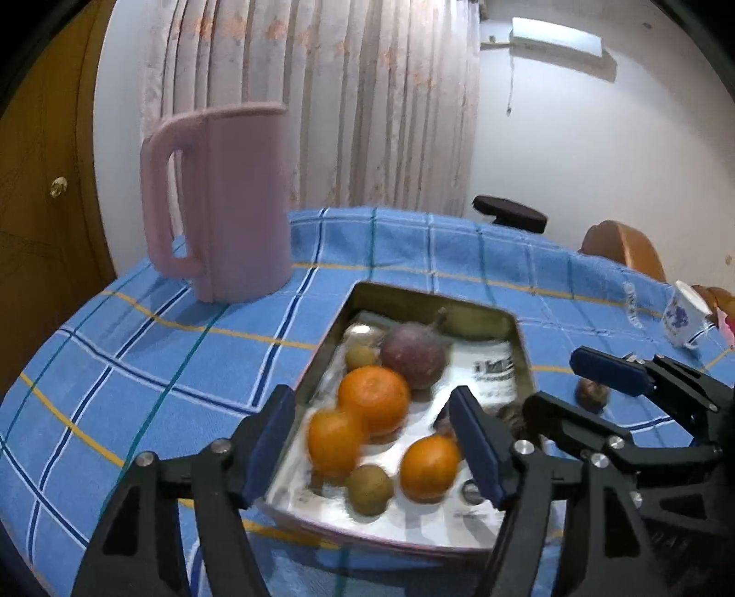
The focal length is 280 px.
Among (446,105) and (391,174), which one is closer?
(391,174)

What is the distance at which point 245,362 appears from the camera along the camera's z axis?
222 millimetres

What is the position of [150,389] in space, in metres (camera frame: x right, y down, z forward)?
(-0.182, 0.060, 0.176)

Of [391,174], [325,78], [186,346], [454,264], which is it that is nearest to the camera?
[186,346]

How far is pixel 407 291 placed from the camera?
0.25m

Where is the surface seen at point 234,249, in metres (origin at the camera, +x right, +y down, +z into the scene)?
(-0.142, -0.070, 0.265)

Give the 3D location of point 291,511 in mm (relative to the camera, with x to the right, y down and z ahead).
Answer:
(-44, 110, 128)

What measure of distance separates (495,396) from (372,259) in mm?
244

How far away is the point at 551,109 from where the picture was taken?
156.1 centimetres

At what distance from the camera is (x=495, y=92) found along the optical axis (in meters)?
1.73

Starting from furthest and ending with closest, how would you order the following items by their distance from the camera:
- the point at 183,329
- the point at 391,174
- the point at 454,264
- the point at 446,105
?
the point at 446,105 > the point at 391,174 > the point at 454,264 > the point at 183,329

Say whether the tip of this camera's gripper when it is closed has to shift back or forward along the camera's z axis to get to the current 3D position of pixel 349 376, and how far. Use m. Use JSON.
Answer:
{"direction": "forward", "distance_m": 0.046}

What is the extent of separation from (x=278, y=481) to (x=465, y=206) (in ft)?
8.91

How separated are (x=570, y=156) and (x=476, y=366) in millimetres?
2658

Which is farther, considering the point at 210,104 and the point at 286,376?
the point at 210,104

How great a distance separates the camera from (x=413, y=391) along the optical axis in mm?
212

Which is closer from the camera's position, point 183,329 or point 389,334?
point 389,334

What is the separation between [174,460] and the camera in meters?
0.07

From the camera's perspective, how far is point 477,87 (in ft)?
5.66

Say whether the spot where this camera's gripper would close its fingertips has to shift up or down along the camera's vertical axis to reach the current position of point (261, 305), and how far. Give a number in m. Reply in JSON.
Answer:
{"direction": "up", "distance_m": 0.047}

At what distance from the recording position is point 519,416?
154mm

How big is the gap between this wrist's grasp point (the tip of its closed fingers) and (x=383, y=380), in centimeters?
4.4

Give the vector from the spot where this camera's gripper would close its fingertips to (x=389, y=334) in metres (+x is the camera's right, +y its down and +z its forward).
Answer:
(0.014, -0.023, 0.072)

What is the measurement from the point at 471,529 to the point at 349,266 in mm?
327

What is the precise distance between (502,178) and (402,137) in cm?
133.3

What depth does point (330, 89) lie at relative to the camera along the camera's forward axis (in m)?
0.88

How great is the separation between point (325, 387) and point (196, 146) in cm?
24.8
